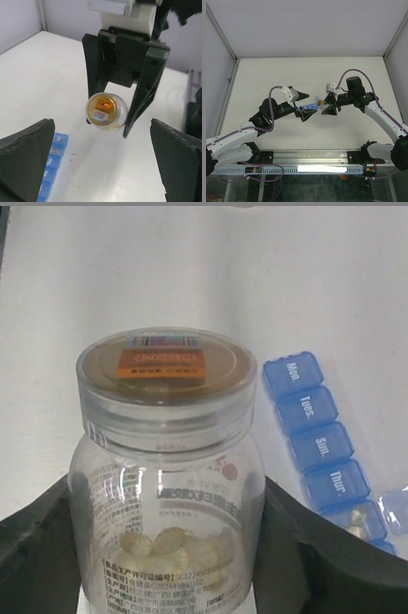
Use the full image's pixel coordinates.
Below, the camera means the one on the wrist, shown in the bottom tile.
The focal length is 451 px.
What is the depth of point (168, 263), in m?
0.393
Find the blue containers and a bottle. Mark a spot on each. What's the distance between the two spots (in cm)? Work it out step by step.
Blue containers: at (318, 442), depth ≈ 30.9 cm
Bottle: at (165, 517), depth ≈ 9.6 cm
Offset across the image ≈ 10.2 cm
Depth offset = 30.9 - 9.6 = 21.3 cm
Distance = sqrt(offset across the image^2 + depth offset^2) = sqrt(10.2^2 + 21.3^2) = 23.6 cm
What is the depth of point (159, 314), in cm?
37.6
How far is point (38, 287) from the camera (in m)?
0.394
